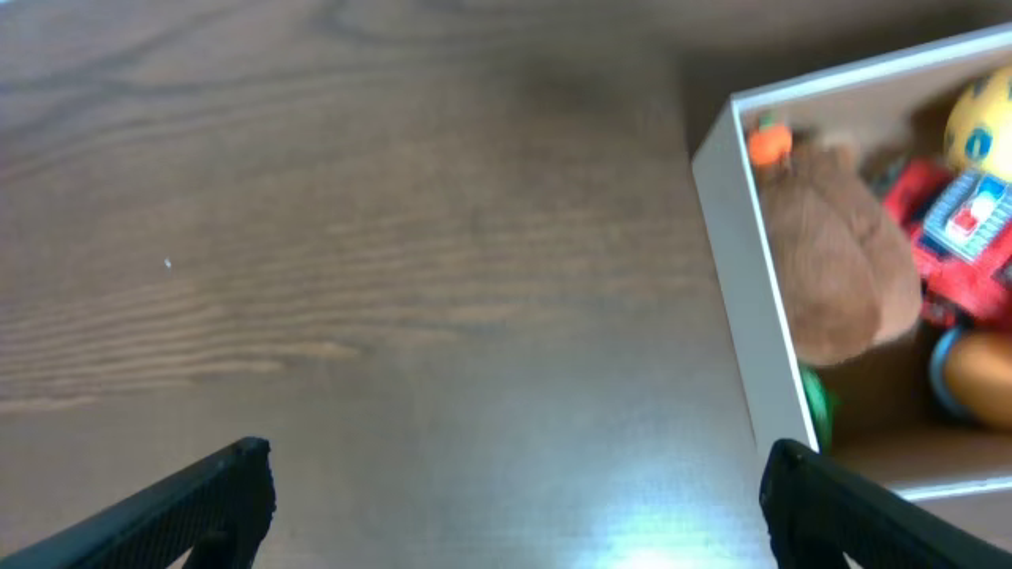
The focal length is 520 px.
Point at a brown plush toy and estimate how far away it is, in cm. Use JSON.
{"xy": [848, 278], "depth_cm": 22.8}
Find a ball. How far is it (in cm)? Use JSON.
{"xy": [978, 147], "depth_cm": 24.6}
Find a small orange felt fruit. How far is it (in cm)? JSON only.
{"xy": [770, 139], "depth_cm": 25.5}
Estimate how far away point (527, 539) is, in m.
0.334
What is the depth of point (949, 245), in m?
0.240
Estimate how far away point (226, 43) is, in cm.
39.6
